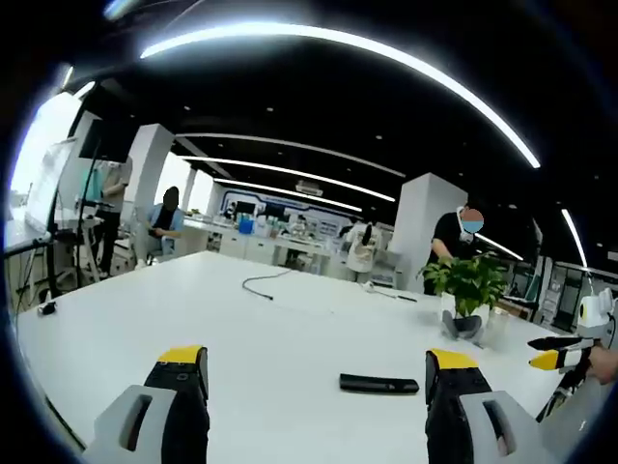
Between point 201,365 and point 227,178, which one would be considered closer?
point 201,365

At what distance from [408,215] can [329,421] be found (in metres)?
3.723

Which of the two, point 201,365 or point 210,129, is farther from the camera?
point 210,129

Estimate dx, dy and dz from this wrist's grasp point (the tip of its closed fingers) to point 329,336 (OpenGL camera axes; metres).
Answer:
(0.028, -0.163, -0.345)

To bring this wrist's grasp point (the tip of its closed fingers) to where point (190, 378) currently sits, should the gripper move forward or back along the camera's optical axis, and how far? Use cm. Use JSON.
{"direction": "back", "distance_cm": 6.1}

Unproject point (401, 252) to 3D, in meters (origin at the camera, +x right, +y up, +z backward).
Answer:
(1.434, -0.053, -3.393)

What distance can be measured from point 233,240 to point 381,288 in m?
2.161

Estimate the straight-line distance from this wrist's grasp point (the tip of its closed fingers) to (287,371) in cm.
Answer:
24.2

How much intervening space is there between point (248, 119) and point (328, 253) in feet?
7.907

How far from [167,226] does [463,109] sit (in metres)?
3.505

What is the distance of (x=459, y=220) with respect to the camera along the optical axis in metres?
1.403

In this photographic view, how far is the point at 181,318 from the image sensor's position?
1.143 feet

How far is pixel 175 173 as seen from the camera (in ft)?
12.013

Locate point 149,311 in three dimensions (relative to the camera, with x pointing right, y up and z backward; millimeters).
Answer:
(-370, -134, -313)

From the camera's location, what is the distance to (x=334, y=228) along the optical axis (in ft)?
14.933

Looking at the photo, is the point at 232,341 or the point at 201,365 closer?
the point at 201,365

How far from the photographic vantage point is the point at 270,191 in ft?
15.043

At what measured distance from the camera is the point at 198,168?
434.7 cm

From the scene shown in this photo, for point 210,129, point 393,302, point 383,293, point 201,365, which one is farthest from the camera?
point 210,129

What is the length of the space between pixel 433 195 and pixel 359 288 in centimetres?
272.5

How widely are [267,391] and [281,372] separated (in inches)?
2.13

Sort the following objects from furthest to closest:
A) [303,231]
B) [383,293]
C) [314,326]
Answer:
[303,231] → [383,293] → [314,326]

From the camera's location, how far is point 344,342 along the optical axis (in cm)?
45.1

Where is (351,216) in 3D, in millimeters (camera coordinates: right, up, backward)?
(723, 774, -4622)

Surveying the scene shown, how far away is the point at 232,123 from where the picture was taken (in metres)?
2.626

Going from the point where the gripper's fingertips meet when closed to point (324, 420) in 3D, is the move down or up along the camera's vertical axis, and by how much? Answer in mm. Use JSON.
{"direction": "down", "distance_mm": 178}

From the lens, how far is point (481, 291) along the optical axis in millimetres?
568
